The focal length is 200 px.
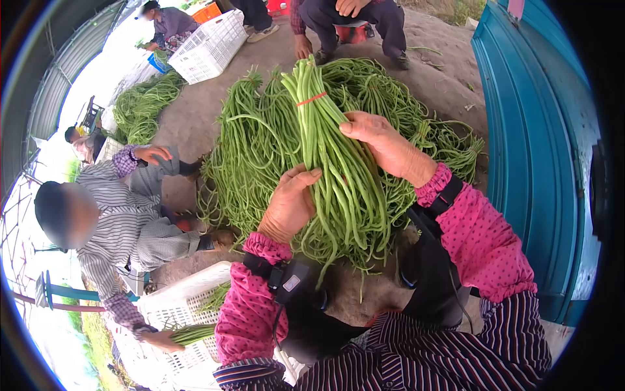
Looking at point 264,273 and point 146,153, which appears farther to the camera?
point 146,153

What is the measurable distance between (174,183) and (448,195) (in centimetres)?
125.3

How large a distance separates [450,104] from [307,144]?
0.902 metres

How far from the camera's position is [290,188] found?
0.271 meters

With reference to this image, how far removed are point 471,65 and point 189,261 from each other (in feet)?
6.590

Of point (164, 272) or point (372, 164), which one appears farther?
point (164, 272)

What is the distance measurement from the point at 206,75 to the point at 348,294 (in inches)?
64.49

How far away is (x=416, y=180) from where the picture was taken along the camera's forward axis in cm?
25.1

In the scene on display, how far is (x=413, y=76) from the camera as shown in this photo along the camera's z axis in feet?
2.632

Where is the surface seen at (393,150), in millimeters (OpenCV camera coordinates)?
(120, -52, 236)

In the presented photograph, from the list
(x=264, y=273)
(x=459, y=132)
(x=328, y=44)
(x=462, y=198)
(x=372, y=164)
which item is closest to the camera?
(x=462, y=198)

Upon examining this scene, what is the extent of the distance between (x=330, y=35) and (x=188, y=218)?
3.965 ft

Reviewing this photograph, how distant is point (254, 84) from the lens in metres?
0.604

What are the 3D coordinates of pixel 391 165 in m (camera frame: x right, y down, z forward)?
(0.128, -0.036, 0.262)

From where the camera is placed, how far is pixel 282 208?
0.910 ft

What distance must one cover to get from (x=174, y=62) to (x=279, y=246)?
1702 mm

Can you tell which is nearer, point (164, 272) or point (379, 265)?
point (379, 265)

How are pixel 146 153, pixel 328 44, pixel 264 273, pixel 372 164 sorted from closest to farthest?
pixel 264 273 → pixel 372 164 → pixel 146 153 → pixel 328 44

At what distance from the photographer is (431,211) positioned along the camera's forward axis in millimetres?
243

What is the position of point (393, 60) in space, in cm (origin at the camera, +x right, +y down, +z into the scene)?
(49.6, -70.0, 82.2)

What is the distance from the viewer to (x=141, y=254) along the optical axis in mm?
555

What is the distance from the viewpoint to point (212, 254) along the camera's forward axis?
853 millimetres

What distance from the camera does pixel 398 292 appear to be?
0.591 meters
